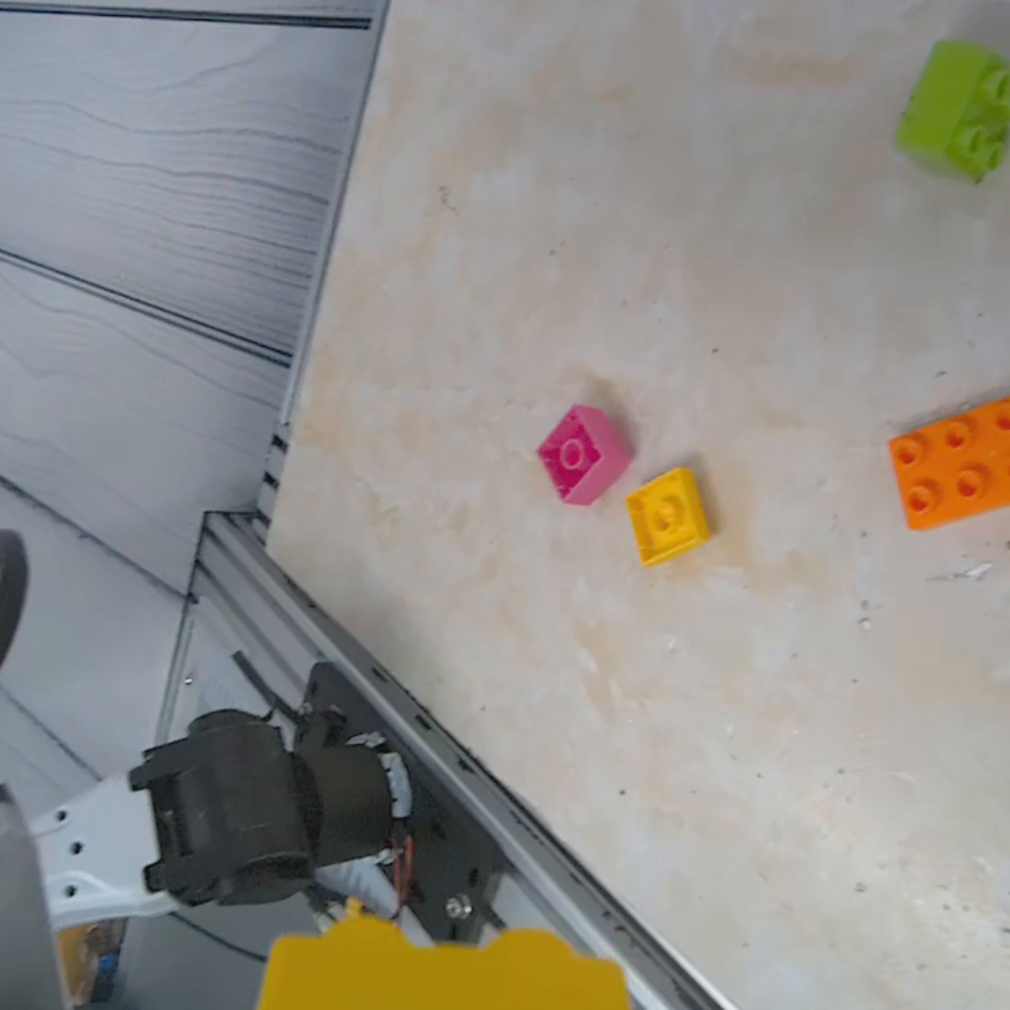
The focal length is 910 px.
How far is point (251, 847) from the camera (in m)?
0.421
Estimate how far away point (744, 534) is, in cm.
37.9
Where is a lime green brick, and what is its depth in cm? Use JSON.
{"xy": [964, 105], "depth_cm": 28.9}
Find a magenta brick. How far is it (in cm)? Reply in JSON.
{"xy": [586, 454], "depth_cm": 42.4}
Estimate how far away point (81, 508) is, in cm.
66.2
